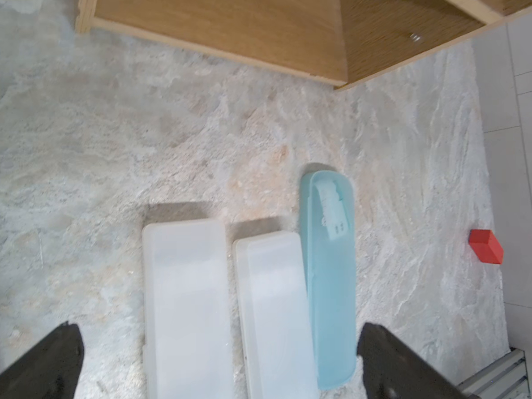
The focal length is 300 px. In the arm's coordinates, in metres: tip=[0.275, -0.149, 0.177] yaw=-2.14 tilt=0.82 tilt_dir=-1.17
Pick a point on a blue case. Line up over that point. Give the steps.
Blue case: pixel (328, 232)
Going straight down, the gripper lands at: (113, 265)
Error right in the picture ≈ 0.225 m
Error up in the picture ≈ 0.018 m
Picture right, in the arm's axes = (cos(yaw), sin(yaw)) = (cos(-2.14), sin(-2.14)) = (-0.539, -0.842)
Picture up, in the arm's axes = (-sin(yaw), cos(yaw)) = (0.842, -0.539)
Move = error right × picture right + error up × picture up = 0.225 × (-0.539, -0.842) + 0.018 × (0.842, -0.539) = (-0.106, -0.199) m
New position = tip + move = (0.275, -0.149) + (-0.106, -0.199) = (0.169, -0.348) m
Distance to move = √((-0.106)² + (-0.199)²) = 0.225 m
Already lined up (within 0.02 m)? 0.225 ≥ 0.02, so no
